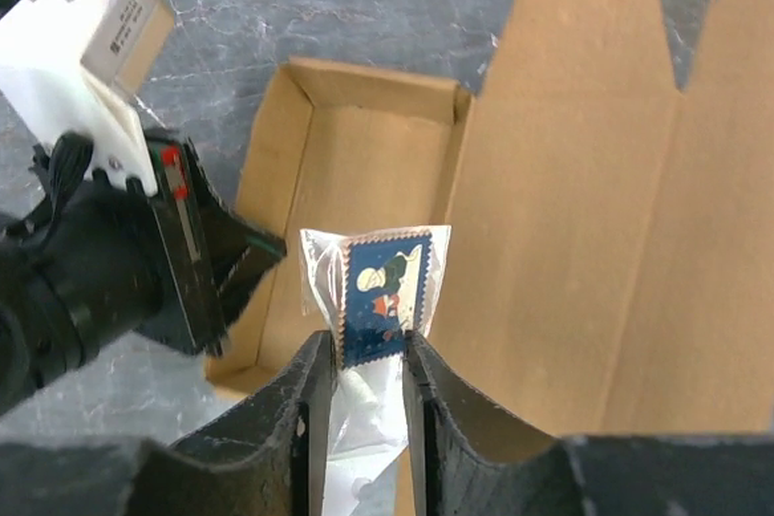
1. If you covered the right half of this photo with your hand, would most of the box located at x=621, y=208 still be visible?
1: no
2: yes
1: no
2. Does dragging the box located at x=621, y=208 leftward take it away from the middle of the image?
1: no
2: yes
1: no
